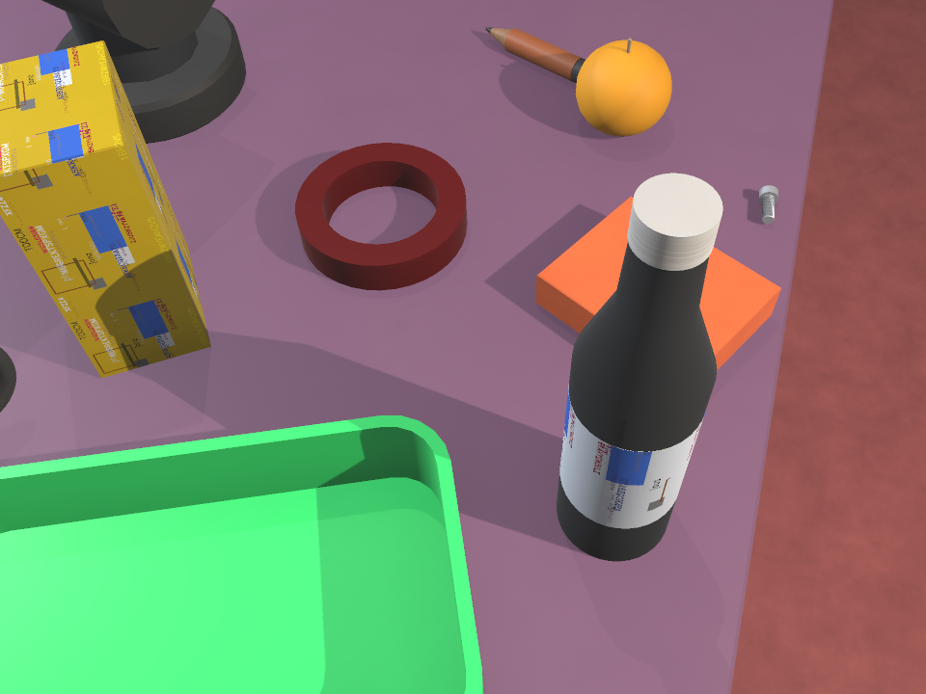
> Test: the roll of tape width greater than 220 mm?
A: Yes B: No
B
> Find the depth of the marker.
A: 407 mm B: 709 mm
B
